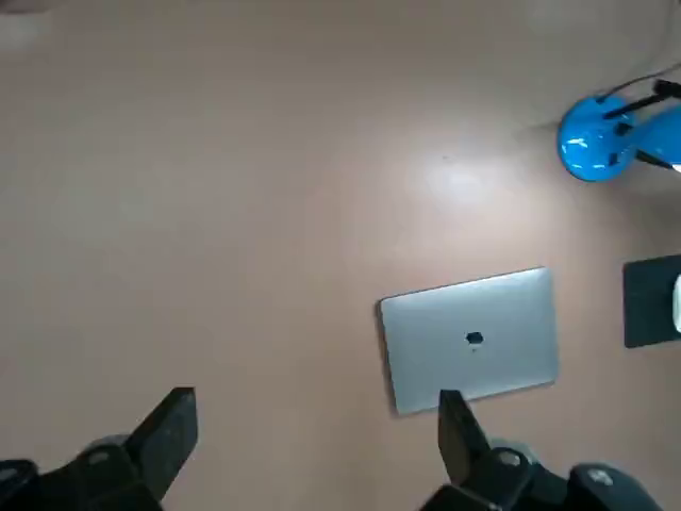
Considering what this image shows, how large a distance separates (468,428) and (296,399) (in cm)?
62.8

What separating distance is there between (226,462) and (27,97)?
2.109 feet

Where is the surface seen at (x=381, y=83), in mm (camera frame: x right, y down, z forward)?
(60, -275, 637)

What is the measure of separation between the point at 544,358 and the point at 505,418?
131 mm

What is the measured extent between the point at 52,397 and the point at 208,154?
0.461 metres

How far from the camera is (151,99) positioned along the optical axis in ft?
1.987

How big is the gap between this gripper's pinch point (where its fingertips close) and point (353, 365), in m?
0.560

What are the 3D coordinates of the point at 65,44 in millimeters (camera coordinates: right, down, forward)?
(-394, -310, 583)

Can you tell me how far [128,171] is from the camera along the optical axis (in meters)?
0.617

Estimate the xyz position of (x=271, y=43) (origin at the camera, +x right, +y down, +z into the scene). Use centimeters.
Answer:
(-10.5, -32.5, 61.1)

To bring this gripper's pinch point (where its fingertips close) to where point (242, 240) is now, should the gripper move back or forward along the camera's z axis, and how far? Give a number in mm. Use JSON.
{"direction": "forward", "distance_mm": 494}

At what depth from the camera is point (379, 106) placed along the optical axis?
0.642 m

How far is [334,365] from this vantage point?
697mm

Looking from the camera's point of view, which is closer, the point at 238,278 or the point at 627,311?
the point at 238,278

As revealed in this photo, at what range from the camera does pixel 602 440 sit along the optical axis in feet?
2.539

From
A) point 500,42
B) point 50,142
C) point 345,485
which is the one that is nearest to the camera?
point 50,142

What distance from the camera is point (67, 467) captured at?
9.6 cm

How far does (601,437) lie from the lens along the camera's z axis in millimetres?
773

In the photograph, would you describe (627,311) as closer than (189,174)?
No

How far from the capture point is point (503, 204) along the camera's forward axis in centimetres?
68.7

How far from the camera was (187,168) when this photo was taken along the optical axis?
62.6 cm

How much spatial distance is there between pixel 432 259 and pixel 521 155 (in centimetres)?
22.4

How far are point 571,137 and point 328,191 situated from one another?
41.0 centimetres

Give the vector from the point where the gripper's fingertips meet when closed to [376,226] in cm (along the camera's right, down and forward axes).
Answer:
(6.3, -10.7, 51.3)

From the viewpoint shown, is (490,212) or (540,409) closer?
(490,212)

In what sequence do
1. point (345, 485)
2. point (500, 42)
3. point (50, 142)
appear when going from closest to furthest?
point (50, 142) < point (500, 42) < point (345, 485)

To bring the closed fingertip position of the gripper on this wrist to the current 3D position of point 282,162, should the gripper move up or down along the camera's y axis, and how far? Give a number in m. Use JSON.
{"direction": "up", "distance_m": 0.204}
